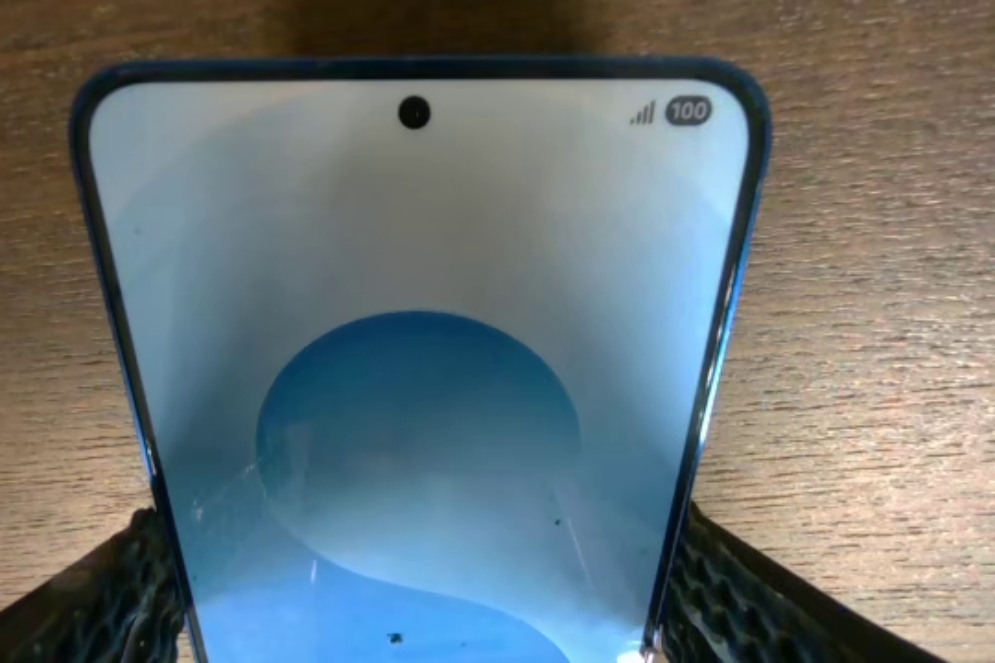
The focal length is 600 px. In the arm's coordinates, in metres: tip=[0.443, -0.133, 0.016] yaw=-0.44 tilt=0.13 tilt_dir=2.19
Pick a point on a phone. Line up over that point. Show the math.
Phone: pixel (422, 242)
Going straight down, the gripper lands at: (420, 543)
Gap right in the picture ≈ 0.000 m
Gap up in the picture ≈ 0.051 m
Picture right, in the arm's axes = (cos(yaw), sin(yaw)) = (cos(-0.44), sin(-0.44)) = (0.905, -0.426)
Picture up, in the arm's axes = (-sin(yaw), cos(yaw)) = (0.426, 0.905)
Move = gap right × picture right + gap up × picture up = 0.000 × (0.905, -0.426) + 0.051 × (0.426, 0.905) = (0.022, 0.046) m
Target = tip + move = (0.443, -0.133) + (0.022, 0.046) = (0.465, -0.087) m
Distance to move = √(0.022² + 0.046²) = 0.051 m
Lined up before the move (within 0.02 m)? 0.051 ≥ 0.02, so no
